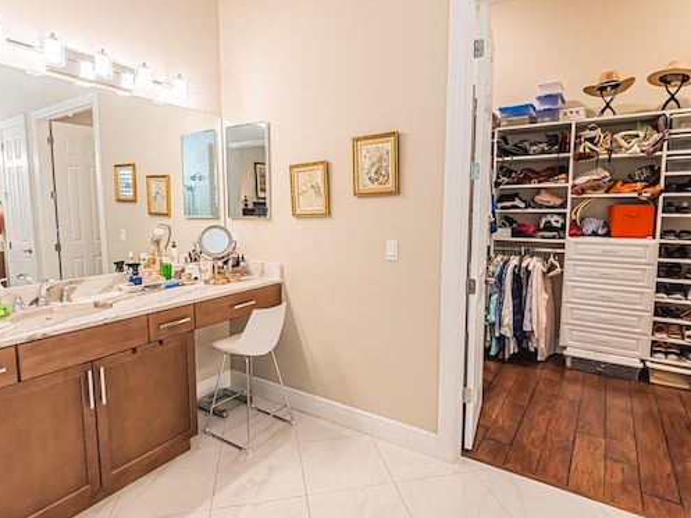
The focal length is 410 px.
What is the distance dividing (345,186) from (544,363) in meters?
2.55

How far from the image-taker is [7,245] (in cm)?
202

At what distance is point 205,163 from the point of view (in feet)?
9.68

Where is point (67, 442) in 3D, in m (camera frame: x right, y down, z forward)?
(-1.20, 0.79, 1.77)

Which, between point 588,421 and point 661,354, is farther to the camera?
point 661,354

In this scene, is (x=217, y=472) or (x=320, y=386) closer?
(x=217, y=472)

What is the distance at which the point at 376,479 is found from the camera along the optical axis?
213cm

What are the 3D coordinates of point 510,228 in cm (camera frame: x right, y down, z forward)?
(156, -29, 393)

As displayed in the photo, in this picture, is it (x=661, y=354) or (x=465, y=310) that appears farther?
(x=661, y=354)

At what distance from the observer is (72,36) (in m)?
2.15

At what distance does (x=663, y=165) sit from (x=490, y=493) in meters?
2.76

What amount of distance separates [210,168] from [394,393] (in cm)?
200

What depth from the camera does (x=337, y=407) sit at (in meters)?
2.65

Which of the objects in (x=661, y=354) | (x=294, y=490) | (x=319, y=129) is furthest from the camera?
(x=661, y=354)

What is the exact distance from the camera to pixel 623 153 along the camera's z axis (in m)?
3.31

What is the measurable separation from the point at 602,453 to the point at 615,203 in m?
2.16

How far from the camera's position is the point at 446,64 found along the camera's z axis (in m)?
2.02

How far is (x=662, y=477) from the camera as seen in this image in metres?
2.15

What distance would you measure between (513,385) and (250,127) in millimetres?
2753

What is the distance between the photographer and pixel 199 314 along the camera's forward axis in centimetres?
231

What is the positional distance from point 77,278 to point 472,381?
2256 millimetres

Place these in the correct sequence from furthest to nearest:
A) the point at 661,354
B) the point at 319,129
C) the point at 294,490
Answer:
1. the point at 661,354
2. the point at 319,129
3. the point at 294,490

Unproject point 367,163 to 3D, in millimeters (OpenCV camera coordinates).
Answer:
(124, -547, 2331)
